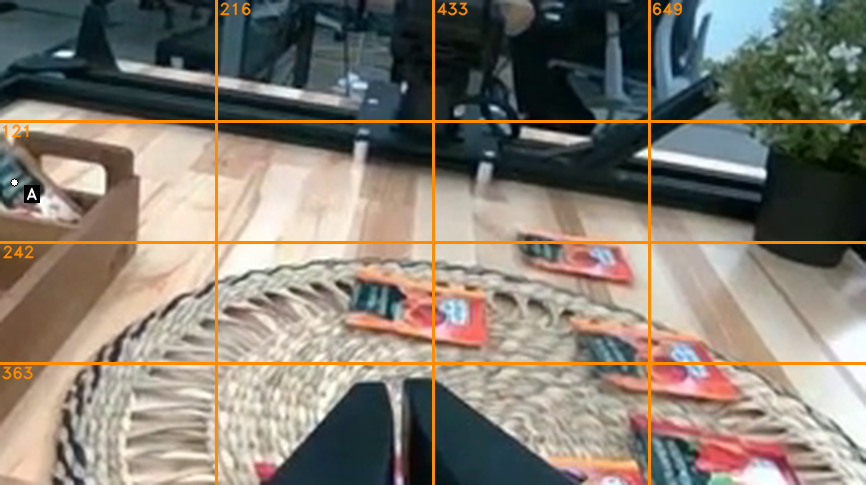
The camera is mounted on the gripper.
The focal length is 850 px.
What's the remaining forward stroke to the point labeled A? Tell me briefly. 15.5 inches along the approach axis.
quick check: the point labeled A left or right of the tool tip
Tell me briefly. It's left for the point labeled A.
